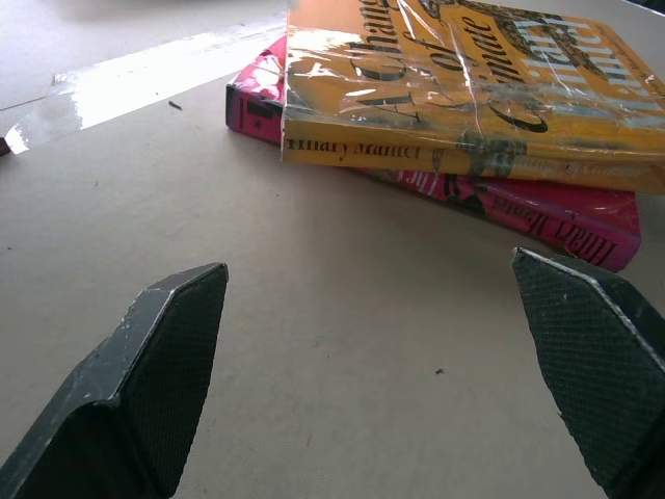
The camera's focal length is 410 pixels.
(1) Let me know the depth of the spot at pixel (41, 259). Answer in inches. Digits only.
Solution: 5.8
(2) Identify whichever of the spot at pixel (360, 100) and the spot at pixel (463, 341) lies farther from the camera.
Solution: spot at pixel (360, 100)
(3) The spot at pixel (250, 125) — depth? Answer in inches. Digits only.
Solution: 8.3
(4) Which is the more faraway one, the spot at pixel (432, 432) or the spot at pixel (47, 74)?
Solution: spot at pixel (47, 74)
